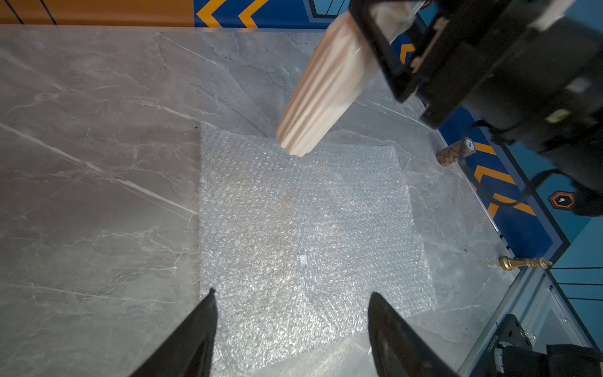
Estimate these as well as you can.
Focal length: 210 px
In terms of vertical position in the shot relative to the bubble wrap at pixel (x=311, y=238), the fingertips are further down.
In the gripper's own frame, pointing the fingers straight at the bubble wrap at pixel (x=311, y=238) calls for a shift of 23 millimeters right and 132 millimeters down.
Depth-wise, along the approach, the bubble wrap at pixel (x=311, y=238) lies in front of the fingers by 199 millimeters.
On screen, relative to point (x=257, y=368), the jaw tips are higher.
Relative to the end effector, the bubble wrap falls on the right.
